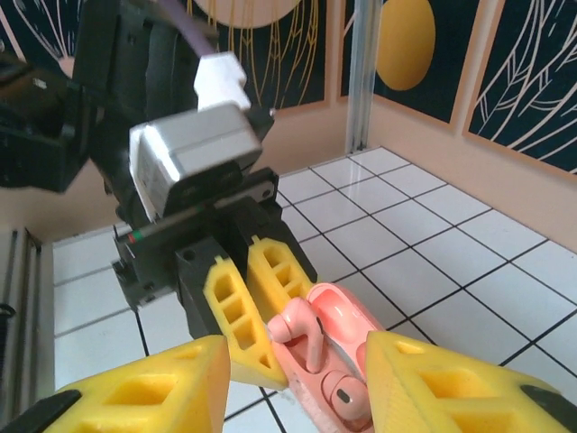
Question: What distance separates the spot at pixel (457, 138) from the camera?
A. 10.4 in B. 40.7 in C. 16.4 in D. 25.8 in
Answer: D

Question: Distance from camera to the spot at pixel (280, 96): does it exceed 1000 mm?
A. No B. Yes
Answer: A

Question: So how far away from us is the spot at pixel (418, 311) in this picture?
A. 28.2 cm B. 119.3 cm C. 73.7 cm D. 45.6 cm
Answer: D

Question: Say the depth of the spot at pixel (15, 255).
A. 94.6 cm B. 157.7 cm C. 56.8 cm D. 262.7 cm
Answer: C

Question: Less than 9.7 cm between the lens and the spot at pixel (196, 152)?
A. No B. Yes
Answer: A

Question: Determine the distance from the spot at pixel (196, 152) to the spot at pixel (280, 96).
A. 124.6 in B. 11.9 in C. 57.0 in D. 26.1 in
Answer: D

